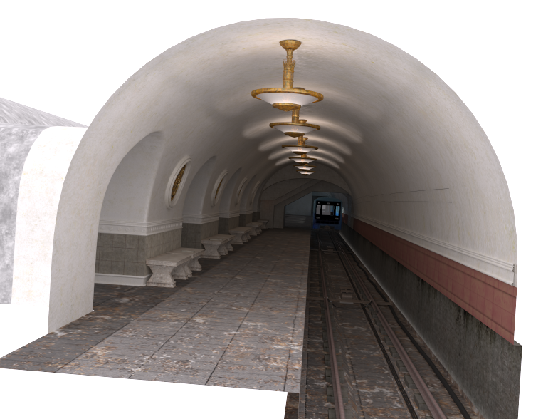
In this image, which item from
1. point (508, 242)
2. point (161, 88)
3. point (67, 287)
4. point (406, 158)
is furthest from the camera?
point (406, 158)

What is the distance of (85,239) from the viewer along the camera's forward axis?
884cm

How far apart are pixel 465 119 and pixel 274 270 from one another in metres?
9.03

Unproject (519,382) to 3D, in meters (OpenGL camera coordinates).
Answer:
(2.81, -2.02, -7.50)

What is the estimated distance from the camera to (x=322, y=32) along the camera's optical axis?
8.05 meters

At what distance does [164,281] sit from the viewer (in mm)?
12190

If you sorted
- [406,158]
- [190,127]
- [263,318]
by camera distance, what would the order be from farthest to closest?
1. [406,158]
2. [190,127]
3. [263,318]

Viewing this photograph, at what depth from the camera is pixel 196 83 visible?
9.78m

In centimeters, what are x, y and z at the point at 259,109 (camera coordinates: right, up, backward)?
(-45, 228, -1436)

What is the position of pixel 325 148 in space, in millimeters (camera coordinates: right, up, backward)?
(1842, 2409, -24989)

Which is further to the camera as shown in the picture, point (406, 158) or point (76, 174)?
point (406, 158)

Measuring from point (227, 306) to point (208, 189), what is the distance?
827 cm

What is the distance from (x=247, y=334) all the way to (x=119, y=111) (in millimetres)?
3415

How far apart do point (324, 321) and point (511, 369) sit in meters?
7.52

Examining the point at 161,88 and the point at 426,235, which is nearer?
the point at 161,88

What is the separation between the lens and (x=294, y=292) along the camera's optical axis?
12.5 m

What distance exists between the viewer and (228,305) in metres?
10.6

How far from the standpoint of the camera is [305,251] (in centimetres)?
2243

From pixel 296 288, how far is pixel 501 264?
18.5 feet

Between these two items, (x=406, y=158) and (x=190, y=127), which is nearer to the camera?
(x=190, y=127)

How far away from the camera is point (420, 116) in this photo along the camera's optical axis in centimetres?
975

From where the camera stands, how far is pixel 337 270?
2759cm

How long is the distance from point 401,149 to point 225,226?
1196cm
